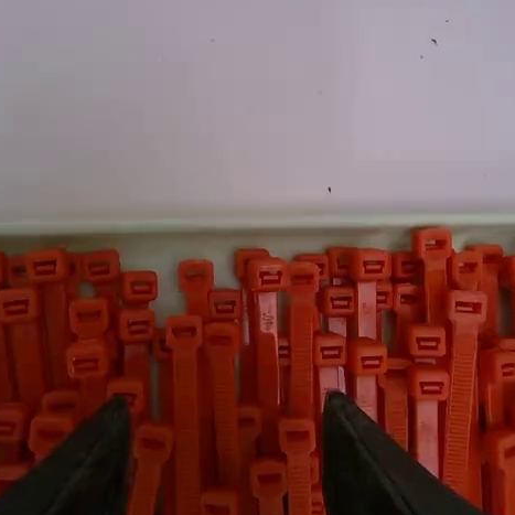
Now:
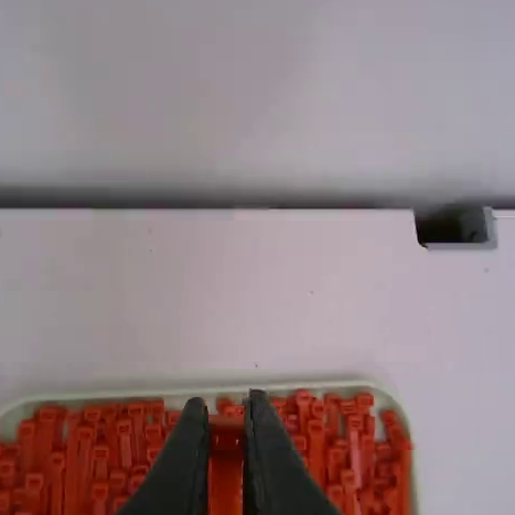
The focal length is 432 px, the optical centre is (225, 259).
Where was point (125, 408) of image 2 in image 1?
[21, 265]
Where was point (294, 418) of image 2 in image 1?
[411, 291]
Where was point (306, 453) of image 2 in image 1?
[443, 365]
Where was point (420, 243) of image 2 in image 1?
out of view
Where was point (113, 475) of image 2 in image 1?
out of view
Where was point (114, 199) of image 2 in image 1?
out of view
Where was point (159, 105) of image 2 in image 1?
out of view
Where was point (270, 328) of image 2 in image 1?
[351, 108]
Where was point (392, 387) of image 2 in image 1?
out of view
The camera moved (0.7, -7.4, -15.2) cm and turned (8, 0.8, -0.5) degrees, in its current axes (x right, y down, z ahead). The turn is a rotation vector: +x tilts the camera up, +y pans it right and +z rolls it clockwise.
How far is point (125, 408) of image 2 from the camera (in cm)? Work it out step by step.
Match in image 1: (21, 265)
Lens distortion: small
Corrected for the turn = (21, 265) rotated by (-8, -0.8, 0.5) degrees = (11, 324)
Parallax in x = 11 - 125 = -114 px
Pixels from centre = 11 - 225 = -214 px
Depth = (focal length * move right - pixels from centre * move ahead) / parallax = (432 * 0.7 - (-214) * (-15.2)) / (-114) = (302.4 - 3252.8) / (-114) = -2950.4 / (-114) = 25.9 cm
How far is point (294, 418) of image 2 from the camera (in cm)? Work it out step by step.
Match in image 1: (411, 291)
Lens distortion: small
Corrected for the turn = (411, 291) rotated by (-8, -0.8, 0.5) degrees = (407, 354)
Parallax in x = 407 - 294 = 113 px
Pixels from centre = 407 - 225 = 182 px
Depth = (focal length * move right - pixels from centre * move ahead) / parallax = (432 * 0.7 - 182 * (-15.2)) / 113 = (302.4 - (-2766.4)) / 113 = 3068.8 / 113 = 27.2 cm
